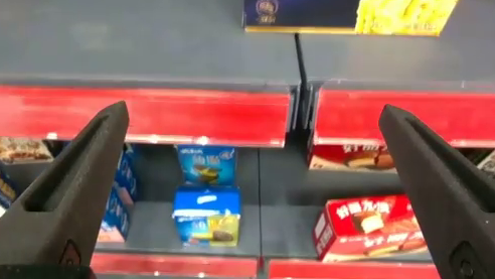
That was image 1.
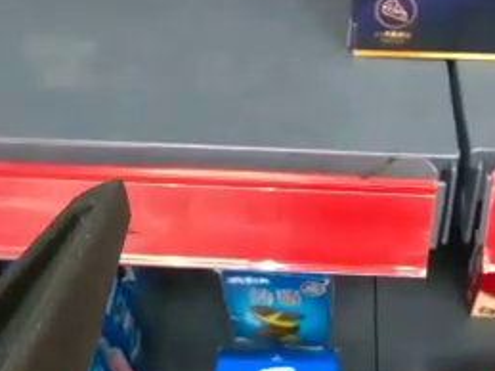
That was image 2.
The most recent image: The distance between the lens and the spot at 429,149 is 22.9 cm.
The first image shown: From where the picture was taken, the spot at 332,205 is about 50.5 cm away.
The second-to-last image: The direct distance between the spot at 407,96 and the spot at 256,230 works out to 41.2 cm.
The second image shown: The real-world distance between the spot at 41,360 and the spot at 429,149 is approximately 17.6 cm.
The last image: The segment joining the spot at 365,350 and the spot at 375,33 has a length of 41.8 cm.
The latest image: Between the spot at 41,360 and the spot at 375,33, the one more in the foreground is the spot at 41,360.
